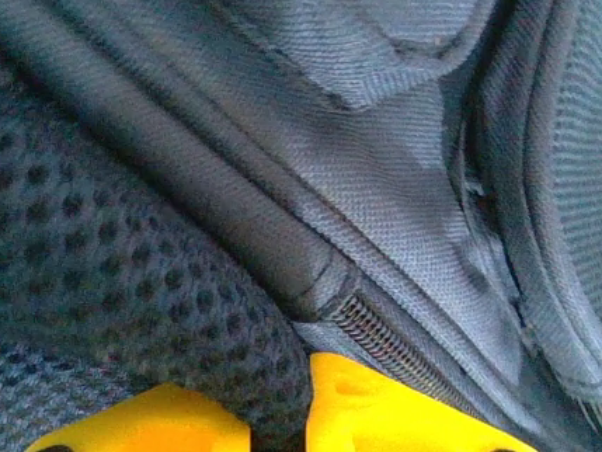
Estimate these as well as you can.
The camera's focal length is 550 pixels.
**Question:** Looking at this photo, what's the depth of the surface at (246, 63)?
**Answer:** about 9 cm

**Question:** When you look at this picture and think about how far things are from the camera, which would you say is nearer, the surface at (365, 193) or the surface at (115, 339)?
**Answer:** the surface at (115, 339)

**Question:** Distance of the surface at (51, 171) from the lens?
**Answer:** about 6 cm

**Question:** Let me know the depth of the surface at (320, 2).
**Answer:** about 8 cm

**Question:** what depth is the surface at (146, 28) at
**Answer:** about 8 cm

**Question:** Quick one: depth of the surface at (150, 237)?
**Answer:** about 7 cm

